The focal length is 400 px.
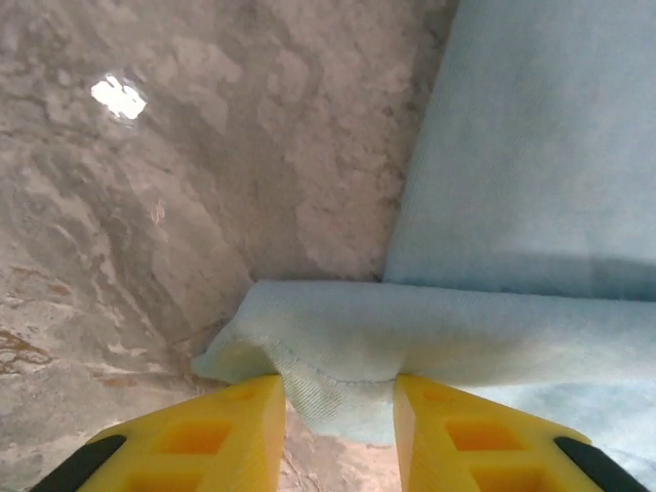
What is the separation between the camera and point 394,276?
0.08 m

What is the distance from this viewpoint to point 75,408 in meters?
0.09

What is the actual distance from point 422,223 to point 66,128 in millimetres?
58

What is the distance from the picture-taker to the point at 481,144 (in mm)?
65

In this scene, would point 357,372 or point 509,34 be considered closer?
point 509,34

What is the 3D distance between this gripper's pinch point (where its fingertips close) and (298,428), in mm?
20

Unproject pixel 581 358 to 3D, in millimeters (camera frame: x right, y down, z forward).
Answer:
(51, 23, 82)

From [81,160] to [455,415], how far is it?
0.244ft

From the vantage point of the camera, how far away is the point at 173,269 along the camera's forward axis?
73 mm

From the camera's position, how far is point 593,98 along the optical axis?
62 mm

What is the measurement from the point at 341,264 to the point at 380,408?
3.8 centimetres

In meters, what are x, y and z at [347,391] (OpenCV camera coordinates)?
(0.003, 0.031, 0.087)

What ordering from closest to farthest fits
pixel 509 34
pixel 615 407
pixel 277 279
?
pixel 509 34, pixel 277 279, pixel 615 407

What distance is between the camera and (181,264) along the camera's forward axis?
0.240ft

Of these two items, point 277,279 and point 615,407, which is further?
point 615,407

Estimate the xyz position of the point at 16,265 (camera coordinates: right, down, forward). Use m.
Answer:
(-0.056, 0.003, 0.070)

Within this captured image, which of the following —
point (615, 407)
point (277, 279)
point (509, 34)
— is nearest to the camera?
point (509, 34)

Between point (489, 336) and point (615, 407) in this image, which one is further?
point (615, 407)

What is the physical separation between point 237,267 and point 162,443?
0.102ft

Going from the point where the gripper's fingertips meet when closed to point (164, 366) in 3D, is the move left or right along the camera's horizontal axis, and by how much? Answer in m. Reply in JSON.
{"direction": "left", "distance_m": 0.038}

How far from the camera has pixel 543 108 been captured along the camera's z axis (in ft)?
0.20

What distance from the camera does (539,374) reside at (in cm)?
8.5

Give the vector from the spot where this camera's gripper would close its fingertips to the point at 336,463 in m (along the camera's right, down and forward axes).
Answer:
(0.000, 0.028, 0.023)

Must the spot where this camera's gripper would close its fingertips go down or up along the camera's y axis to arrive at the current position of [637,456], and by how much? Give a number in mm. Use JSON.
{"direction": "down", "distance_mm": 29}

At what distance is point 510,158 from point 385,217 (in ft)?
0.08

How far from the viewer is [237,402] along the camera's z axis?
75 mm

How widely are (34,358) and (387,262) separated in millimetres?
76
